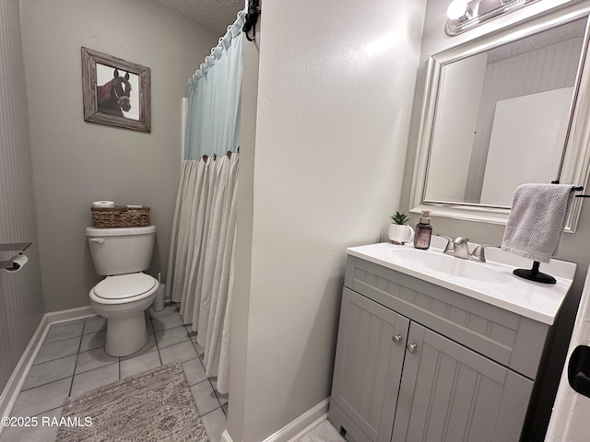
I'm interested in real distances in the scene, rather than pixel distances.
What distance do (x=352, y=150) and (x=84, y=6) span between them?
2.11 m

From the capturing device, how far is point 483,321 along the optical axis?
0.69 metres

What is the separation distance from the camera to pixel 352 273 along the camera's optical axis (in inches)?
41.5

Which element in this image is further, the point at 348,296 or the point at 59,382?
the point at 59,382

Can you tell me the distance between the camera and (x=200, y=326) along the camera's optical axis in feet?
4.93

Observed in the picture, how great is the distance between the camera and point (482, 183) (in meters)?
1.15

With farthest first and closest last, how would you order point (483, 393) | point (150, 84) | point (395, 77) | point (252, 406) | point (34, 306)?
point (150, 84), point (34, 306), point (395, 77), point (252, 406), point (483, 393)

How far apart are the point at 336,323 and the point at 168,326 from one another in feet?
4.61

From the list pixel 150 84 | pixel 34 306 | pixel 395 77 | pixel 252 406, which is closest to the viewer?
pixel 252 406

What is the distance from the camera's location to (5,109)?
1.20m

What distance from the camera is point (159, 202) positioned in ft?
6.72

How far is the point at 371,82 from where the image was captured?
109 cm

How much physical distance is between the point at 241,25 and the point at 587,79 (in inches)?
56.4

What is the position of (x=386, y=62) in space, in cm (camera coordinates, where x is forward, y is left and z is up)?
(115, -45, 79)

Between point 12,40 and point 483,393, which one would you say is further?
point 12,40

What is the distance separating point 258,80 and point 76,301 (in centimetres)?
219

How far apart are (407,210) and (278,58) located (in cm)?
107

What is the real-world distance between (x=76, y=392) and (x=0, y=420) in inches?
9.7

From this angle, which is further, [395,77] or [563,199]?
[395,77]

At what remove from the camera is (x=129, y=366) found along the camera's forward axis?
1.41 meters

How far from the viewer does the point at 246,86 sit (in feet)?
2.66

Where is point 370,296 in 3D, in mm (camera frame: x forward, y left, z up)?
(979, -317, -317)

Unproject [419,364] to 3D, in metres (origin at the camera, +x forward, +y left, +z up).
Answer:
(0.82, -0.44, -0.51)
